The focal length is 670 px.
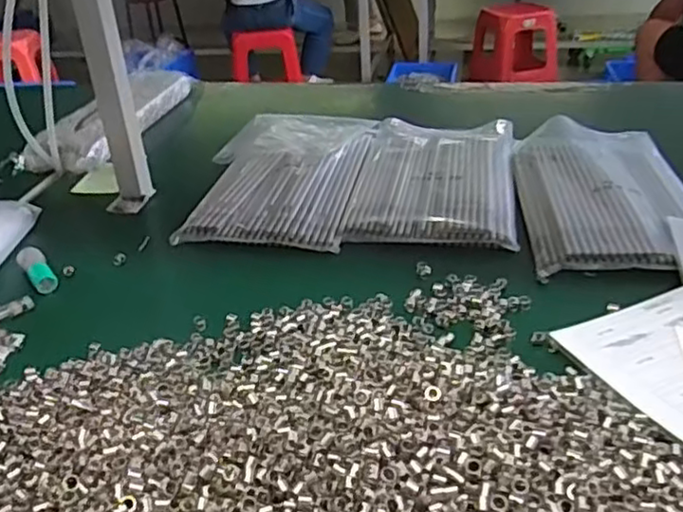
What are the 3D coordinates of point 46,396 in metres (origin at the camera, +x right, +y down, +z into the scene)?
(-0.223, 0.106, 0.507)

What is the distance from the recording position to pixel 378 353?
533 millimetres

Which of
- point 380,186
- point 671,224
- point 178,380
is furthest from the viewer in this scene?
point 380,186

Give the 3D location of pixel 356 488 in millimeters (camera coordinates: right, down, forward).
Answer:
(9, 144, 413)

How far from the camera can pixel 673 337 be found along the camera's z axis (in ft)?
1.733

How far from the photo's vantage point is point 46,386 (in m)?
0.521

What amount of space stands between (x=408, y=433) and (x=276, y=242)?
1.067 ft

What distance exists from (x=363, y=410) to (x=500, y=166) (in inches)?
18.25

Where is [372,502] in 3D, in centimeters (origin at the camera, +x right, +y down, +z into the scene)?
(1.9, 14.9, 40.7)

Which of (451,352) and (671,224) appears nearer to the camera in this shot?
(451,352)

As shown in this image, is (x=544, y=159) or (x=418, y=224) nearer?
(x=418, y=224)

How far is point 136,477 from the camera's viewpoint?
1.396 ft

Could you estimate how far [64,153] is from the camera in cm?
91.9

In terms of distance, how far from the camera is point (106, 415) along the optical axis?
1.563 ft

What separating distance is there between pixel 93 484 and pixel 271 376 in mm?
154

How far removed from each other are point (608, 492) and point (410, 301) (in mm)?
253

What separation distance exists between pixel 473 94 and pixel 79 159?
63.2 cm

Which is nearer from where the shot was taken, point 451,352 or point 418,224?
point 451,352

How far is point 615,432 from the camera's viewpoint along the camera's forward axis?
1.454ft

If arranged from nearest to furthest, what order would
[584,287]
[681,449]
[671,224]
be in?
[681,449] → [584,287] → [671,224]

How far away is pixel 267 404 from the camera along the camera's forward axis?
0.490 meters

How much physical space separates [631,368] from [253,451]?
0.285 m

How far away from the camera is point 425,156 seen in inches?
34.04
